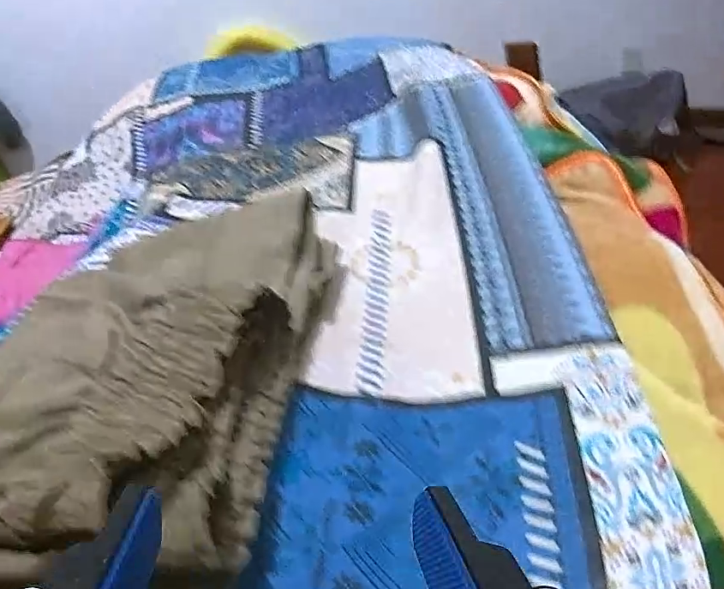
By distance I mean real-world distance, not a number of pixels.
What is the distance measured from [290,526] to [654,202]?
38.7 cm

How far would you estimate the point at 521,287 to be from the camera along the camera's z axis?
0.341 metres

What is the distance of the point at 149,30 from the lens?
140.4 centimetres

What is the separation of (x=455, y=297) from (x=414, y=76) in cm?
37.8

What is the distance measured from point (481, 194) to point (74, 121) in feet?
5.306

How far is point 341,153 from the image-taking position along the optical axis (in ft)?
1.718

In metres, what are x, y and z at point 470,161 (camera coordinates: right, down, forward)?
(0.101, -0.123, 0.470)

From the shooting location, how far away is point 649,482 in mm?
199

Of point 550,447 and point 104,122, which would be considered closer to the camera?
point 550,447

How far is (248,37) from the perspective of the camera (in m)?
1.452

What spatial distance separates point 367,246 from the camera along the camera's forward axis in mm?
420

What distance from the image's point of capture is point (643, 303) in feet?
1.016

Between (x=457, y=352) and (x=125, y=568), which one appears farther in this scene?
(x=457, y=352)

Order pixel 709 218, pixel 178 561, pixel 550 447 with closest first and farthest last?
pixel 178 561 → pixel 550 447 → pixel 709 218

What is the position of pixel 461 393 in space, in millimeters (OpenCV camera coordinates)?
(54, 52, 277)

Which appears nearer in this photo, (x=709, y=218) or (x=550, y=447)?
(x=550, y=447)

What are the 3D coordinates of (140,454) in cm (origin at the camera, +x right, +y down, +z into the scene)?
(-8.2, 5.9, 17.8)

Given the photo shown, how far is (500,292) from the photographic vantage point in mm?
343

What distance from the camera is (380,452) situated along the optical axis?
0.809ft

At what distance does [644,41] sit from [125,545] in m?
1.982

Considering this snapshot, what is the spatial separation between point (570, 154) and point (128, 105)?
0.723 m

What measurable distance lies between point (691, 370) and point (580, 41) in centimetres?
160.9

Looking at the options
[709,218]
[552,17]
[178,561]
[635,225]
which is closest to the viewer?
[178,561]
